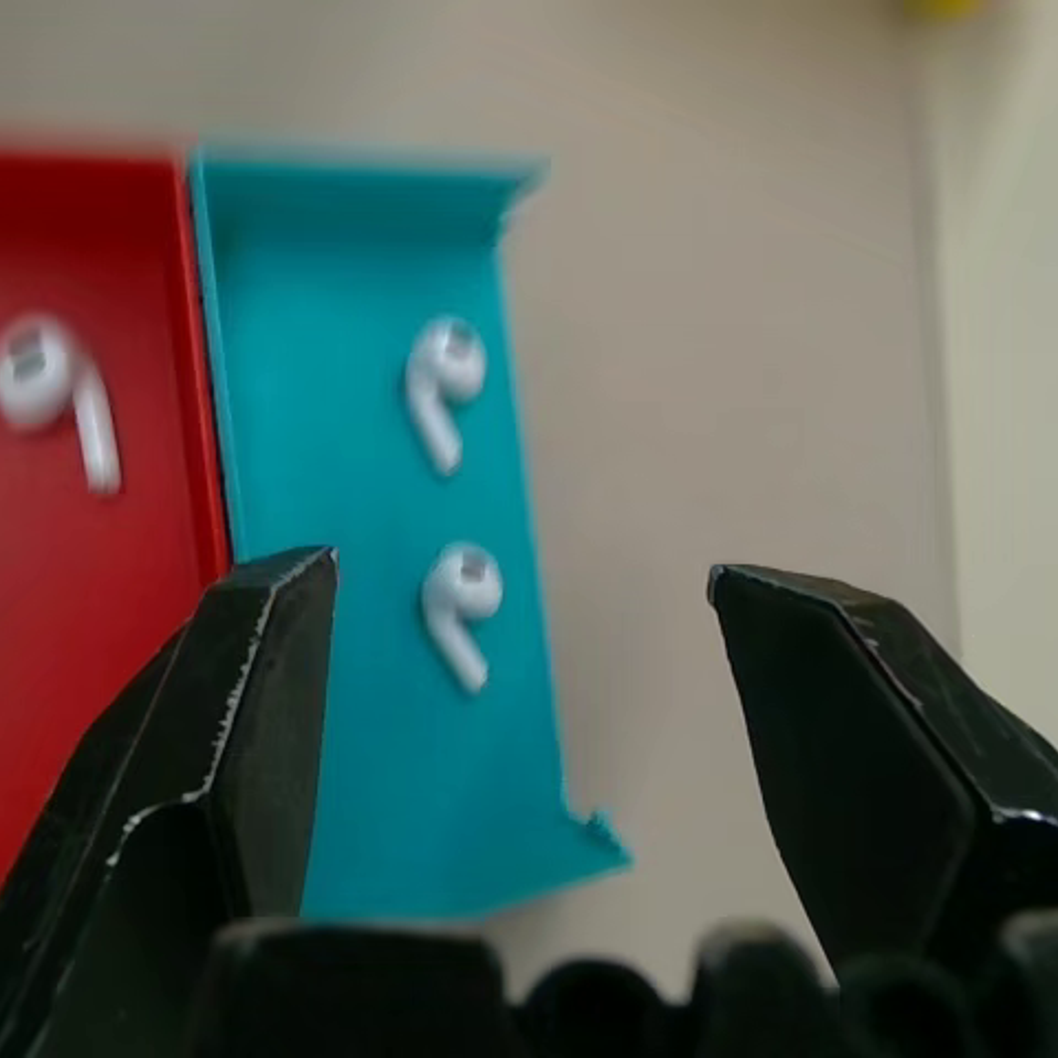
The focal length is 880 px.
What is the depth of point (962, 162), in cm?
30.1
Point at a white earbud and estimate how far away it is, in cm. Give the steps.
Pixel: (42, 373)
Opposite edges: (5, 331), (118, 483)
Span in pixels = sqrt((118 - 5)^2 + (483 - 331)^2) = 189 px
Actual span ≈ 3.5 cm
Depth = focal length * actual span / span in pixels = 880 * 3.5 / 189 = 16.3 cm
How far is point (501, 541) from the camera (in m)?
0.20
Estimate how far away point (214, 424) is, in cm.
16.5
